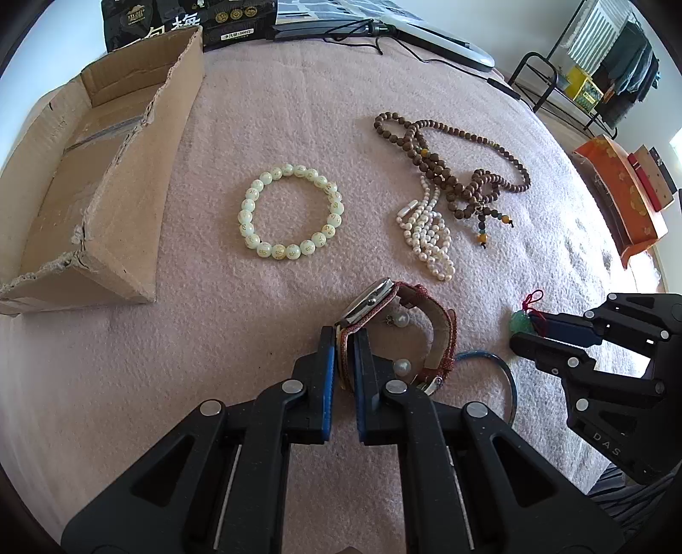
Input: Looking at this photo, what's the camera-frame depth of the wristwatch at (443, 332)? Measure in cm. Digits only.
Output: 11.7
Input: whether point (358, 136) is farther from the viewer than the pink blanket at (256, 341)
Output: yes
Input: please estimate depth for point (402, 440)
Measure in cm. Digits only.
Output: 6.4
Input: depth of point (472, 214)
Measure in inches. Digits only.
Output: 6.6
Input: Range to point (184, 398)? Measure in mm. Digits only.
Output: 96
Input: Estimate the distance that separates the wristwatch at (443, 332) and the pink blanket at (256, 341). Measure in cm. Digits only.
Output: 8.8
